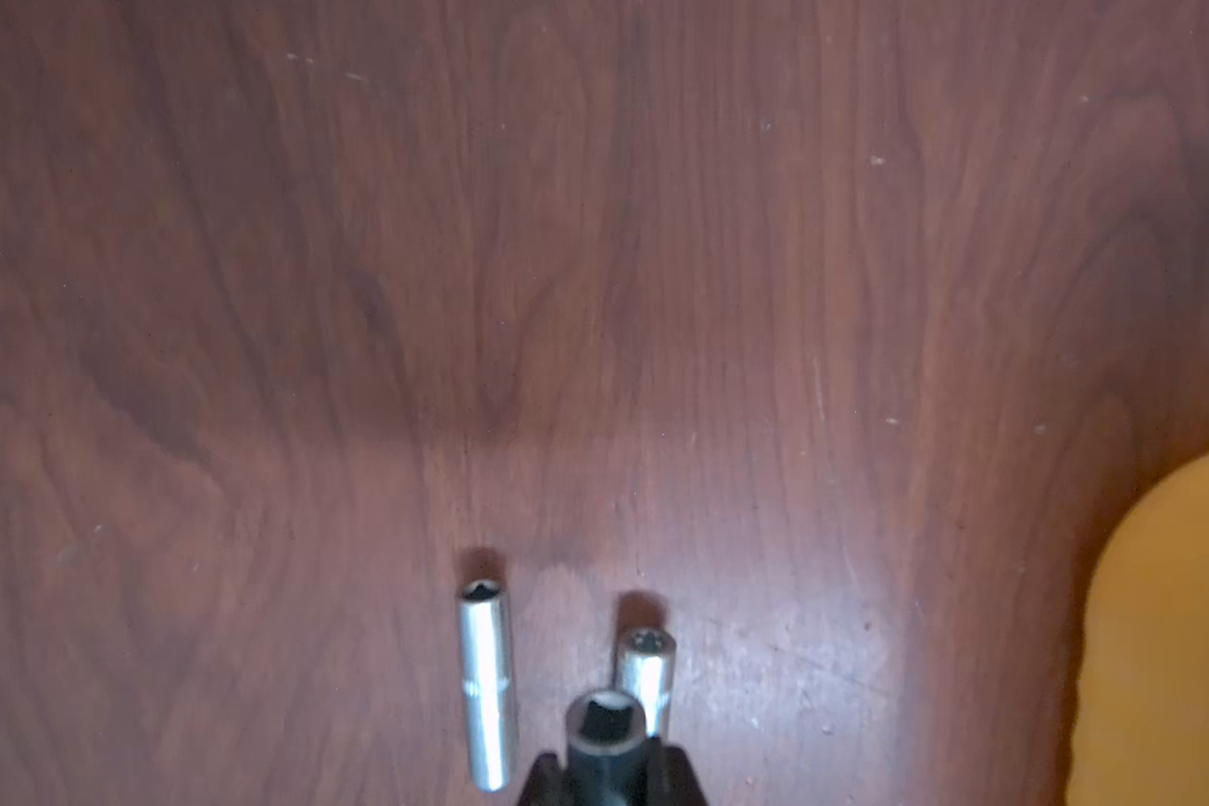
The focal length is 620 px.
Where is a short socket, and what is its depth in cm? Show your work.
Pixel: (487, 655)
Edge pixels: (481, 579), (495, 791)
Span in pixels = sqrt((495 - 481)**2 + (791 - 579)**2) = 212 px
True span ~ 5.2 cm
Depth = focal length * true span / span in pixels = 620 * 5.2 / 212 = 15.2 cm
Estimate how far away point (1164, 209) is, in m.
0.147
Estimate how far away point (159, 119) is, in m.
0.132
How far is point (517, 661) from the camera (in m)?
0.160
